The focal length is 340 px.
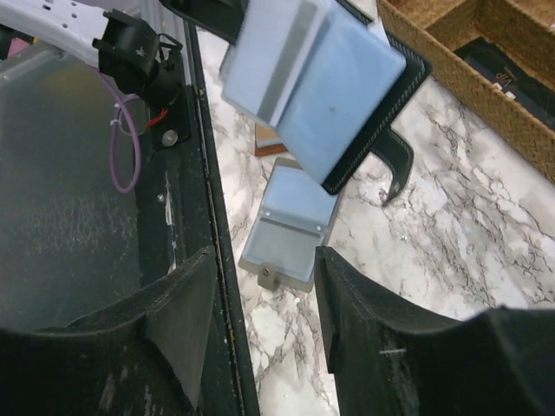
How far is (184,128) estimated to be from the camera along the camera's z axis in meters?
0.55

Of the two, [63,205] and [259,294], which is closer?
[259,294]

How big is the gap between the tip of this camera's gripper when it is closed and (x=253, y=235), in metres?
0.30

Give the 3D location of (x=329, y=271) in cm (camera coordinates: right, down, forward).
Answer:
(1.7, 2.1, 11.7)

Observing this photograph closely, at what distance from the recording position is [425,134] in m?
0.42

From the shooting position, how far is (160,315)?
0.08 m

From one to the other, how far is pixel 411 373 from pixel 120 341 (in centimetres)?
5.1

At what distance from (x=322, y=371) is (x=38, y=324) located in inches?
18.14

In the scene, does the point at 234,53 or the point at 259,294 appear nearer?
the point at 234,53

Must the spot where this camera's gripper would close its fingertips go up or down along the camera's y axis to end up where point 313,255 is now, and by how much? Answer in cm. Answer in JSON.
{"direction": "down", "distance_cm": 3.5}

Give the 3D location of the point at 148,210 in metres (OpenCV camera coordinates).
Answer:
(-0.205, 0.000, 0.529)

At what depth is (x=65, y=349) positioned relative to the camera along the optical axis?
0.05 meters

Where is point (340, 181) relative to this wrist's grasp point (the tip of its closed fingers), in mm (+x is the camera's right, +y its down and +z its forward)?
(47, -39, 85)

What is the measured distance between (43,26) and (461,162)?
54.4 centimetres

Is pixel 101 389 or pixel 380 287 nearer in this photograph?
pixel 101 389

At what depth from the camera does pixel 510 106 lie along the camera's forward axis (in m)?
0.34

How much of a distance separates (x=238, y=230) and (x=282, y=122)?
9.40 inches

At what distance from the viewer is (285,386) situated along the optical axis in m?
0.39

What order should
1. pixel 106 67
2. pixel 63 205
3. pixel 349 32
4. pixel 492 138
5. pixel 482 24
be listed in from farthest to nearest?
pixel 63 205, pixel 106 67, pixel 482 24, pixel 492 138, pixel 349 32

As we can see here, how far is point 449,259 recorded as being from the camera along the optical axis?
1.211ft

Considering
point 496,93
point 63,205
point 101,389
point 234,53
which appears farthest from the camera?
point 63,205

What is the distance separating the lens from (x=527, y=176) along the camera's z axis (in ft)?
1.21

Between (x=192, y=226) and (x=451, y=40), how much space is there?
43.0 centimetres

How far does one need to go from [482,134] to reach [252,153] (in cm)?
29.6

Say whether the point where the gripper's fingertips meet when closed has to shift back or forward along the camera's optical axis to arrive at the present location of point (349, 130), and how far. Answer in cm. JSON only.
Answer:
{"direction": "forward", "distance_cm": 6.7}

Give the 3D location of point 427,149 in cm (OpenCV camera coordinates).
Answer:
(17.9, -7.4, 41.3)

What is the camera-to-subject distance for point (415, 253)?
0.38 meters
